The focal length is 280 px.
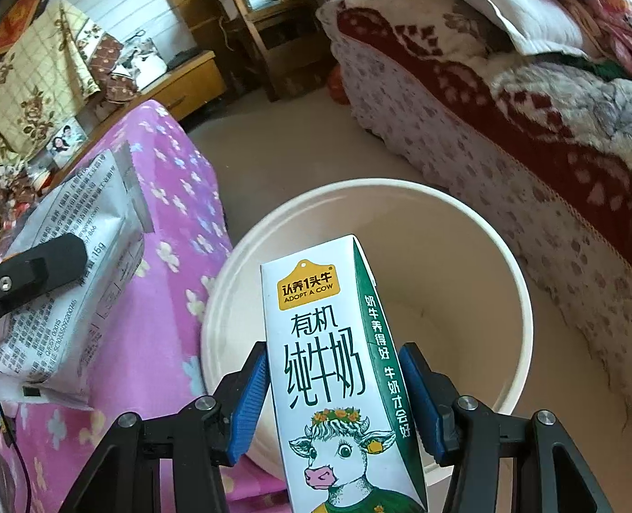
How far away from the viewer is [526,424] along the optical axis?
0.05 metres

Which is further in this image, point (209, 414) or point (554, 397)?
point (554, 397)

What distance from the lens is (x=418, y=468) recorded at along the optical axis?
0.06m

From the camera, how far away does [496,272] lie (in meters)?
0.19

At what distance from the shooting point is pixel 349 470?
0.222 feet

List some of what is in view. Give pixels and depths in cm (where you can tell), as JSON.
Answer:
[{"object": "pink flowered cloth", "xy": [170, 174]}, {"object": "white round bin", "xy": [512, 274], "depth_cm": 16.9}]

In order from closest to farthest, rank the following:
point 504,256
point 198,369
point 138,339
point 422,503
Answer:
point 422,503 < point 138,339 < point 504,256 < point 198,369

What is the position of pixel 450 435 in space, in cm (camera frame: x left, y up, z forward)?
(-3.6, -4.8, 5.8)

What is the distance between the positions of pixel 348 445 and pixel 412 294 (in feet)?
1.00

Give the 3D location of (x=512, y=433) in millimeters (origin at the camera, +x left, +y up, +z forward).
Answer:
(-56, -49, 53)

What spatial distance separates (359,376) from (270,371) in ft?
0.11

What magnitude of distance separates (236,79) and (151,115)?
1166mm

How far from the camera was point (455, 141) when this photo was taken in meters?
0.45

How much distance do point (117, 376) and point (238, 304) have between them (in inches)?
5.69

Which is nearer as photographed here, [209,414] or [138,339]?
[209,414]

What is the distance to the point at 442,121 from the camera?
0.45 m

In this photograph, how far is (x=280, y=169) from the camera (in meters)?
0.93

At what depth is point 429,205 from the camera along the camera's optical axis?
9.16 inches
